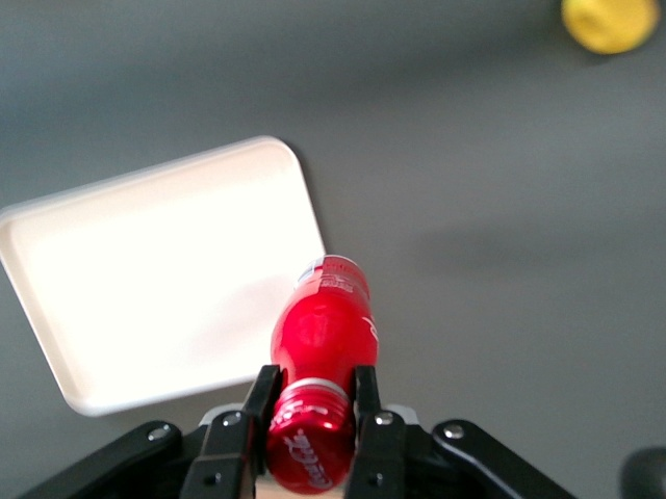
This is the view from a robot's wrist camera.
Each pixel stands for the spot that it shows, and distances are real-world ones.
What's the straight distance from the point at x=519, y=298 over to the point at x=174, y=160? Round it.
Around 42 centimetres
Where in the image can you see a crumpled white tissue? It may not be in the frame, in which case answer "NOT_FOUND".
NOT_FOUND
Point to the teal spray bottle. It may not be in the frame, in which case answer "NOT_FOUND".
NOT_FOUND
